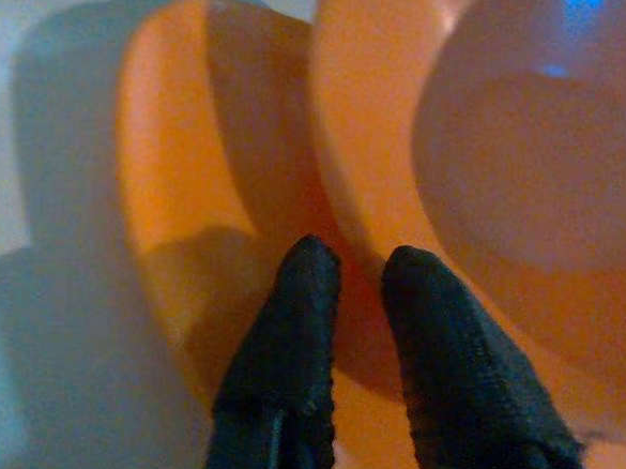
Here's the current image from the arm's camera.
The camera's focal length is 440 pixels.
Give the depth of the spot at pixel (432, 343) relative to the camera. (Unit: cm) 7 cm
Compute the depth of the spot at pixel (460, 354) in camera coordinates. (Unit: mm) 64 mm
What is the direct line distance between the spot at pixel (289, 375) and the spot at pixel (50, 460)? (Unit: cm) 6 cm
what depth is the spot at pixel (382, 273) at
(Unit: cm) 9 cm
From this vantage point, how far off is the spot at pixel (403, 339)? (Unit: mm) 76 mm
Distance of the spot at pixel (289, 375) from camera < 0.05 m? No
